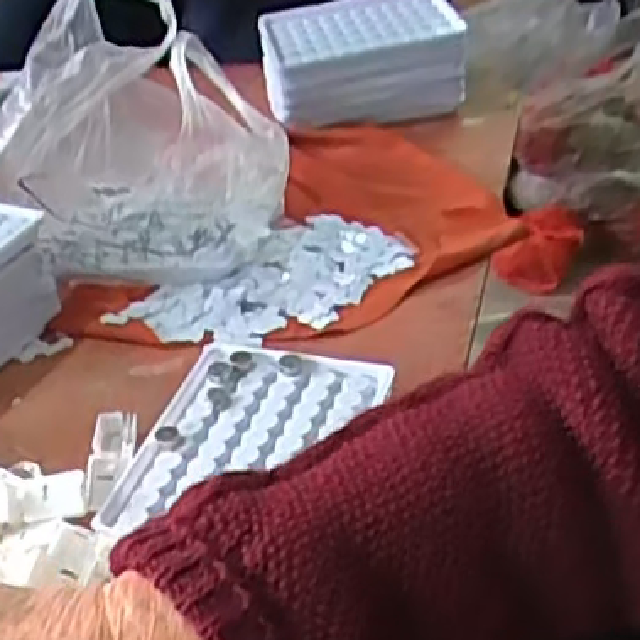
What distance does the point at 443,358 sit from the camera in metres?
0.507

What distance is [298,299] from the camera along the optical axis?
0.543 metres

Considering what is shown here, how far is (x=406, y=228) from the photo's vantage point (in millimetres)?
590

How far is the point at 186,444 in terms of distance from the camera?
42.8cm

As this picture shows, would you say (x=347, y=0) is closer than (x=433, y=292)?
No

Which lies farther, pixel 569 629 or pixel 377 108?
pixel 377 108

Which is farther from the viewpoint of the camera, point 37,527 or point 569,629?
point 37,527

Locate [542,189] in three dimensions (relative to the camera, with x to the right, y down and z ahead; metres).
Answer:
(0.340, -0.197, 1.566)

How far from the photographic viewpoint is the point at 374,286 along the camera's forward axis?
55.6 cm

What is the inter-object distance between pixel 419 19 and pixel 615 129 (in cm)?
81.6

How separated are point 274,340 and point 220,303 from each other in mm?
42

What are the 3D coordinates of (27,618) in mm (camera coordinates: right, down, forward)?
(-85, 87, 273)

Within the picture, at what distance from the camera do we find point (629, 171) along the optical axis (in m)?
1.452

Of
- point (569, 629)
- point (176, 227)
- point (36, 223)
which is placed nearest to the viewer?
point (569, 629)

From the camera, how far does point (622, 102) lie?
58.03 inches

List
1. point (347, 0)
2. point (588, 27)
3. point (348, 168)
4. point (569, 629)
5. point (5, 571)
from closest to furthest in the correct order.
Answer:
point (569, 629)
point (5, 571)
point (348, 168)
point (347, 0)
point (588, 27)

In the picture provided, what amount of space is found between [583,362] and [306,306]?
235 millimetres

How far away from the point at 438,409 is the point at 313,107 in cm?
41.8

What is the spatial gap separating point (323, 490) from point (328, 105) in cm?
45.1

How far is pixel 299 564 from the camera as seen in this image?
0.908ft

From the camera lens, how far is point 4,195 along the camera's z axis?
1.786 ft

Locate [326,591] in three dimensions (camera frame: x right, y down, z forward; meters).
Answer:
(0.002, 0.078, 0.275)

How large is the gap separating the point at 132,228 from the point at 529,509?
0.345m
